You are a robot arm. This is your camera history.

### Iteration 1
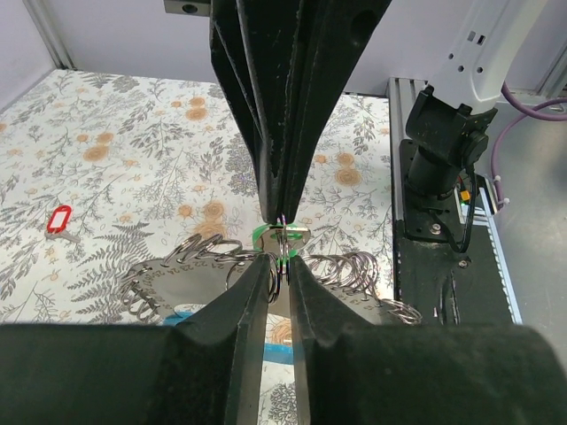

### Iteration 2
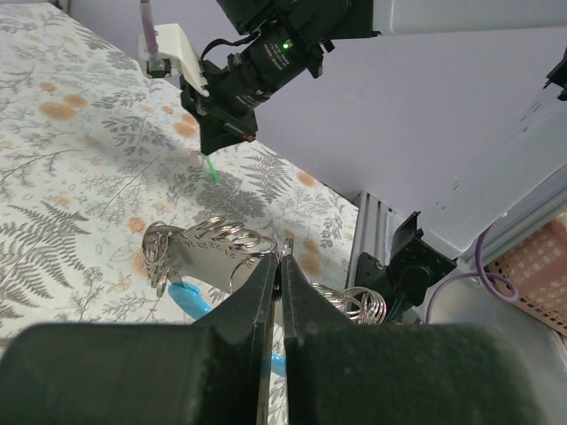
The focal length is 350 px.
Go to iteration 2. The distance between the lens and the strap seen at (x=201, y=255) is 0.177 metres.
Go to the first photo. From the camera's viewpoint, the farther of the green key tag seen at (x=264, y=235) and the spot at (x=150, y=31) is the spot at (x=150, y=31).
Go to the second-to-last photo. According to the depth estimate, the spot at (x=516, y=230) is 0.448 metres from the camera.
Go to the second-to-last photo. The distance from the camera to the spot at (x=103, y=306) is 0.383 metres.
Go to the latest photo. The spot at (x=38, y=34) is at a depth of 0.555 metres.
